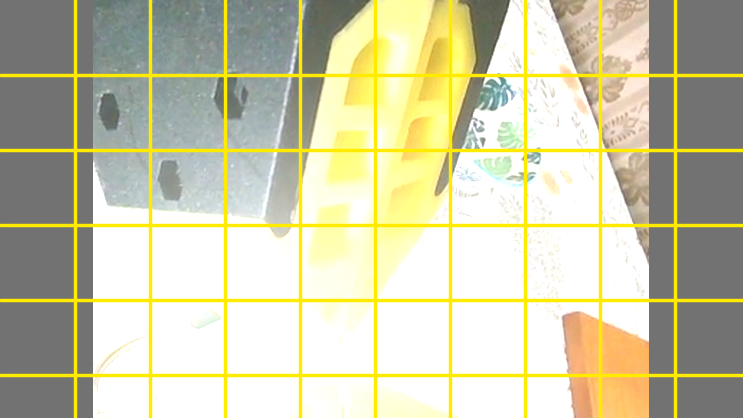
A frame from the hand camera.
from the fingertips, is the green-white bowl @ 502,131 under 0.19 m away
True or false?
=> False
